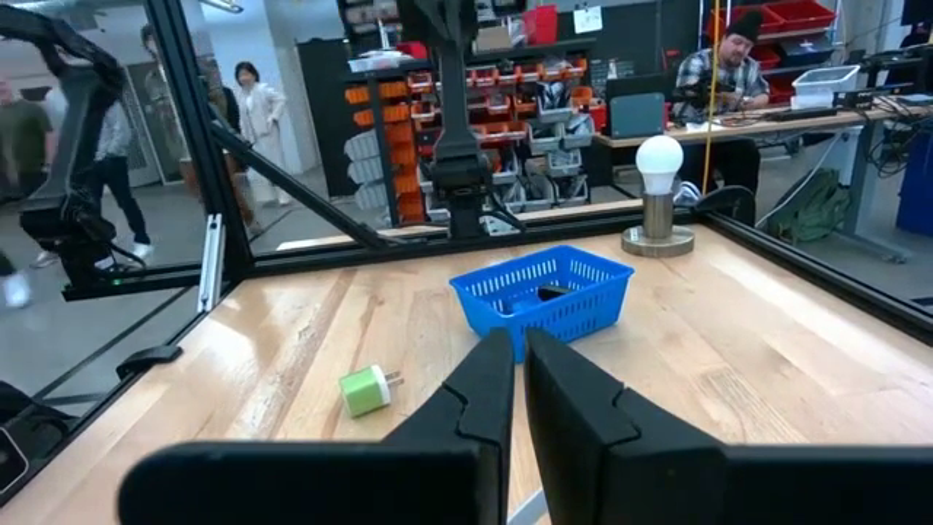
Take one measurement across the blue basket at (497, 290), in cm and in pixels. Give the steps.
True size ~ 16.5 cm
Edge pixels: (471, 325), (633, 271)
Apparent size = sqrt((633 - 471)**2 + (325 - 271)**2) = 171 px
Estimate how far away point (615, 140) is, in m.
2.082
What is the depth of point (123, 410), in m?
0.432
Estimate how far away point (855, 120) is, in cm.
209.3
